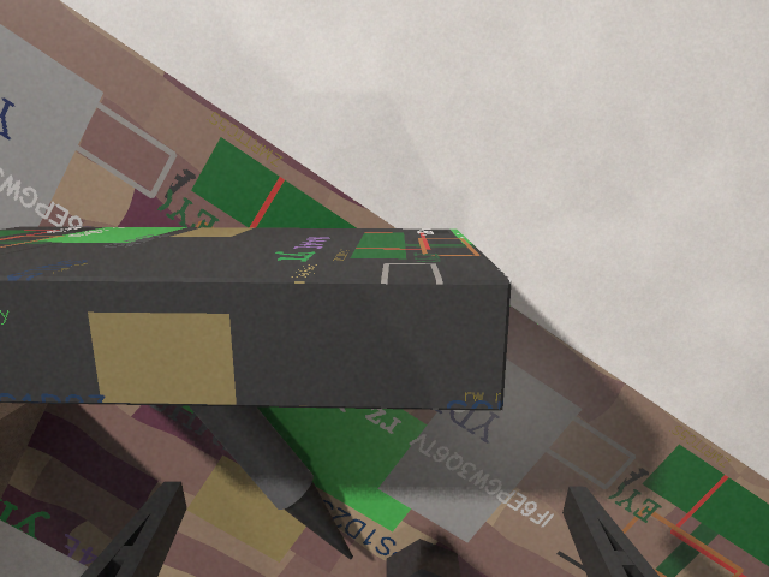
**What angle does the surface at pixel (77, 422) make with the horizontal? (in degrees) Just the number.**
0

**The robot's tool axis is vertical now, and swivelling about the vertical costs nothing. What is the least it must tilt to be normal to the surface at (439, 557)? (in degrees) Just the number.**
90

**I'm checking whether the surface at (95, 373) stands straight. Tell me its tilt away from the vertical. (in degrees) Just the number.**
90

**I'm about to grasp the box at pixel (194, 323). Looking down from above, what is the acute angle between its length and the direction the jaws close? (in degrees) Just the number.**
1

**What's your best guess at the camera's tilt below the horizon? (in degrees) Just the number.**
76

